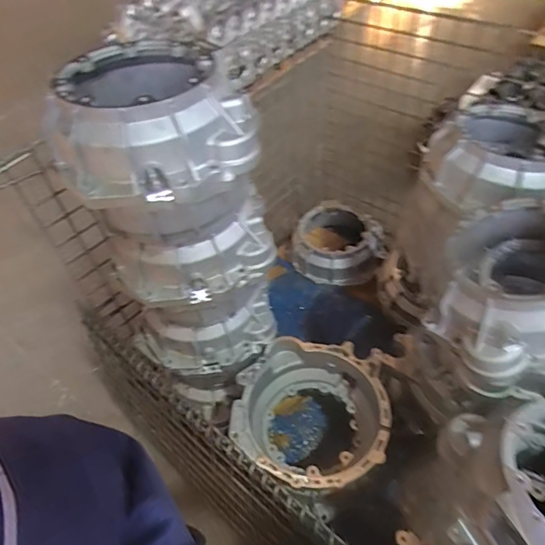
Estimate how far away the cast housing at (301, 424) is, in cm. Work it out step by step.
Endpoints: (230, 415), (392, 414)
Actual span ≈ 36.3 cm
Apparent span = √((392 - 230)² + (415 - 414)²) = 162 px
Focal length ≈ 440 px
Depth = focal length · actual span / apparent span = 440 · 36.3 / 162 = 98.6 cm
